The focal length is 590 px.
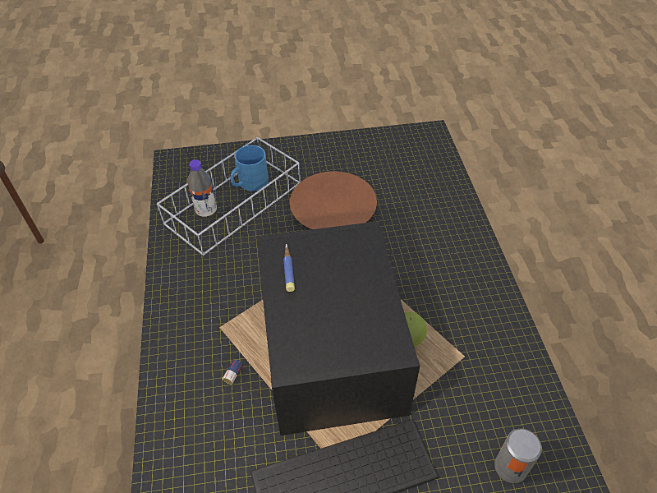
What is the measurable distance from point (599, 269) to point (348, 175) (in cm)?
142.2

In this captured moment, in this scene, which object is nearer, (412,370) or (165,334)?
(412,370)

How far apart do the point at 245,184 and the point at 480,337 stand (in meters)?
0.798

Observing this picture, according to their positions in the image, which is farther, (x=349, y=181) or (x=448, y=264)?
(x=349, y=181)

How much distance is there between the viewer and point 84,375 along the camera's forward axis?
7.510 feet

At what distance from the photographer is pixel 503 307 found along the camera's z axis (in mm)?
1480

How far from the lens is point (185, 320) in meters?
1.467

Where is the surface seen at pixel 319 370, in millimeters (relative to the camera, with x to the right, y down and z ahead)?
(-16, 235, 1129)

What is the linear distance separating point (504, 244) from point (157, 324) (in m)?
1.748

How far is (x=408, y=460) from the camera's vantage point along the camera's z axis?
3.996 ft

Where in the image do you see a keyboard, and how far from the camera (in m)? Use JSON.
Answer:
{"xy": [354, 465], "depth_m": 1.211}

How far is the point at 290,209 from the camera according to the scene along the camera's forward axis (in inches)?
67.39

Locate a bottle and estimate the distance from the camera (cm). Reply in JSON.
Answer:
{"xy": [201, 191], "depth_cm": 160.7}

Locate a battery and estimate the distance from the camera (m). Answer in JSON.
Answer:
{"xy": [232, 371], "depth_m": 1.345}

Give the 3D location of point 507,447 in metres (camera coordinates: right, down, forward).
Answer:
(0.340, 0.382, 1.130)

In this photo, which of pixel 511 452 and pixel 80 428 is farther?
pixel 80 428

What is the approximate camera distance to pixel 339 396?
46.26 inches

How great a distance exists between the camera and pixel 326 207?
5.612 ft

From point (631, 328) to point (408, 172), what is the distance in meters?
1.270

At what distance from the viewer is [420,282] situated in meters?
1.535

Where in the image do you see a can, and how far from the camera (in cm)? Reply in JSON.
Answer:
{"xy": [517, 455], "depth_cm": 111.4}
